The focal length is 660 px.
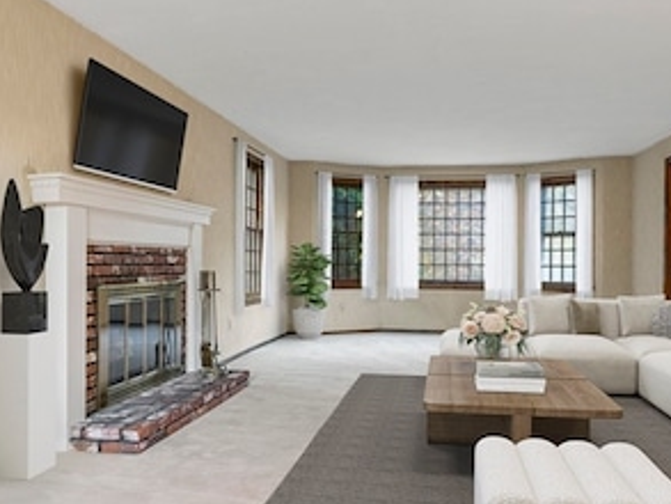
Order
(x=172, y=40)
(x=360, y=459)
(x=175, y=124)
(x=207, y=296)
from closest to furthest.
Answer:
(x=360, y=459) → (x=172, y=40) → (x=175, y=124) → (x=207, y=296)

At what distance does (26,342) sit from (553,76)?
4181 mm

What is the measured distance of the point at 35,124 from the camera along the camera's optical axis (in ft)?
12.7

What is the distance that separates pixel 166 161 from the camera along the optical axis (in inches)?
208

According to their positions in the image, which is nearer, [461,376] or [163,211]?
[461,376]

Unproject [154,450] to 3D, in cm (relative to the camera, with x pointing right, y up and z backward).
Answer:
(-104, -115, -381)

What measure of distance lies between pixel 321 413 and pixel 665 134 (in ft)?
17.4

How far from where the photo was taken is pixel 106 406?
4.47 metres

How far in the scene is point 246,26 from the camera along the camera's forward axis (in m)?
4.19

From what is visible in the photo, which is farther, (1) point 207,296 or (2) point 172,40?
(1) point 207,296

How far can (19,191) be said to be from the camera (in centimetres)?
372

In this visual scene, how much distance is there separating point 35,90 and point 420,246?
278 inches

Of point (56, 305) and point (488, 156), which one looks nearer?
point (56, 305)

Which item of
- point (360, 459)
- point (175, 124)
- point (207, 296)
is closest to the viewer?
point (360, 459)

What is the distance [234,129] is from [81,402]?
155 inches

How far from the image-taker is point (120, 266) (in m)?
4.73

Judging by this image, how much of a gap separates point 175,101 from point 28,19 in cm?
201

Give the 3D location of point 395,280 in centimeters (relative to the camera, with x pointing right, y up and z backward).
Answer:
(93, -45, -1003)

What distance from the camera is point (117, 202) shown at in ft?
14.5

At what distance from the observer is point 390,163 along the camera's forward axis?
9.65 metres

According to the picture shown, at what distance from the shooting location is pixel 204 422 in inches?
176

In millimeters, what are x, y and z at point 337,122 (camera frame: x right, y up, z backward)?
(33, 1362, -6958)

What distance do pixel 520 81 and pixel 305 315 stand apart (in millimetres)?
5089
